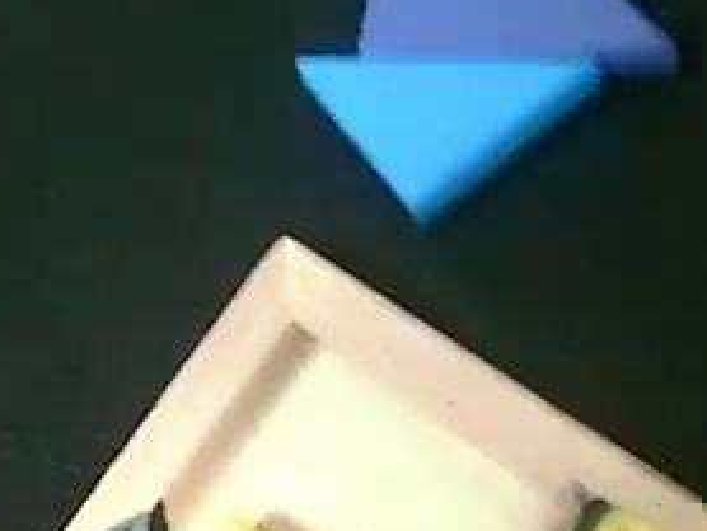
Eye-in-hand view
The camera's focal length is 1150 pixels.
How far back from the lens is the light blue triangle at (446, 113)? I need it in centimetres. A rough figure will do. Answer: 18
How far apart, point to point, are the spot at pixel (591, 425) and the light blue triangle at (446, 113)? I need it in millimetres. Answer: 51
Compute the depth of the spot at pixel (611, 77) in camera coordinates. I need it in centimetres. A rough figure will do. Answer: 18
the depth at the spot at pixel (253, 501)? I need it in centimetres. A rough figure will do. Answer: 17
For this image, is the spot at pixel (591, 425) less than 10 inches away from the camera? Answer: Yes
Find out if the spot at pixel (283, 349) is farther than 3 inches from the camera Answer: Yes
